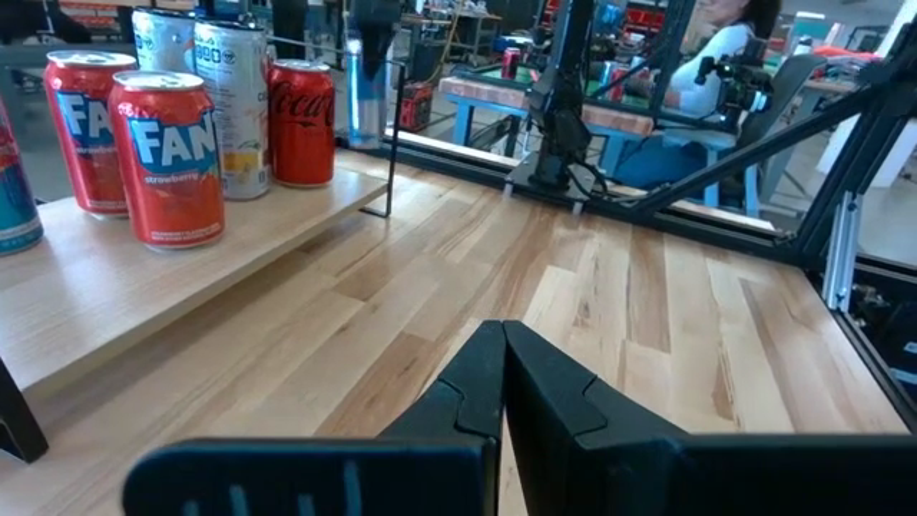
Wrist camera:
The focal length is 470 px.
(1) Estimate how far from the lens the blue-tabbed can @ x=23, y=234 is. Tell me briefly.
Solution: The blue-tabbed can @ x=23, y=234 has a depth from the camera of 32.0 cm.
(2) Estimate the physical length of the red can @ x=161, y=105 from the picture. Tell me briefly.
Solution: The length of the red can @ x=161, y=105 is about 12.1 cm.
